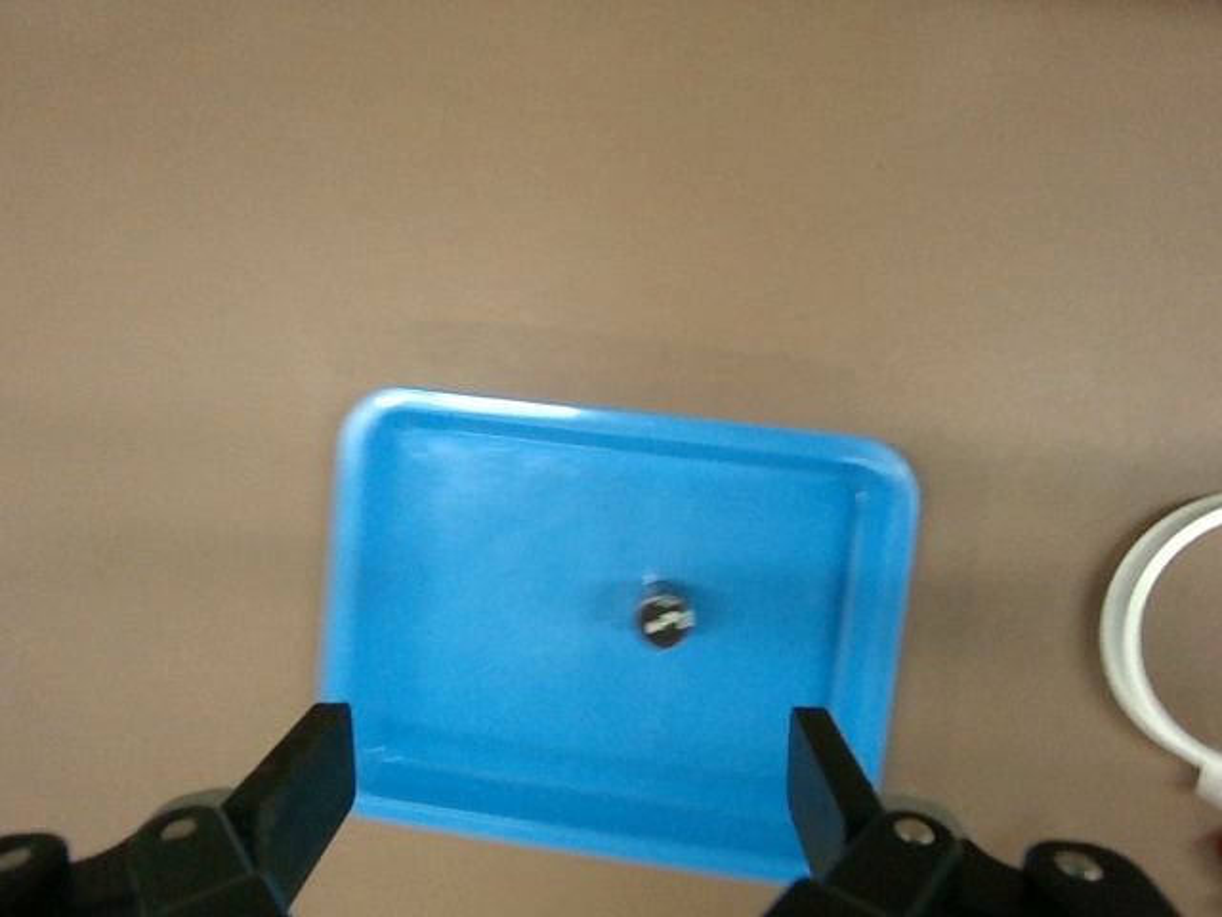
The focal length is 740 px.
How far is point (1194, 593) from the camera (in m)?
0.433
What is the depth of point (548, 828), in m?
0.444
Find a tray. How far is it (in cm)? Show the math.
Position in the image: (476, 553)
Endpoints: (326, 599), (897, 671)
Apparent size = √((897 - 326)² + (671 - 599)²) = 576 px
Actual size ≈ 34.0 cm
Depth = focal length · actual size / apparent size = 740 · 34.0 / 576 = 43.7 cm
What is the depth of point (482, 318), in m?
0.450
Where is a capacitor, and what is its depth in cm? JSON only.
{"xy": [663, 614], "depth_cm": 40.8}
